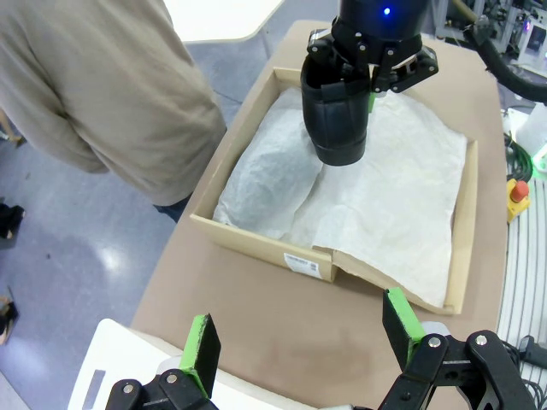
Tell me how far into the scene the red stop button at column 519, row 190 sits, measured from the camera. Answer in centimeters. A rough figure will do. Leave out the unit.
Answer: 54
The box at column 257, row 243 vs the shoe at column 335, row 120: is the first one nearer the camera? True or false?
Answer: False.
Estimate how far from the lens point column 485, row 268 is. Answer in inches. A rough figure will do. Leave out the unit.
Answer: 18
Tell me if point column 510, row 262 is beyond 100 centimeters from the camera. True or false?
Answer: False.
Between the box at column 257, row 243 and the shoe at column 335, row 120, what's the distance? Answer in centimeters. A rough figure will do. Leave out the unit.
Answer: 21
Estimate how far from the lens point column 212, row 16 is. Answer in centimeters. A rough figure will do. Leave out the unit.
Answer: 86
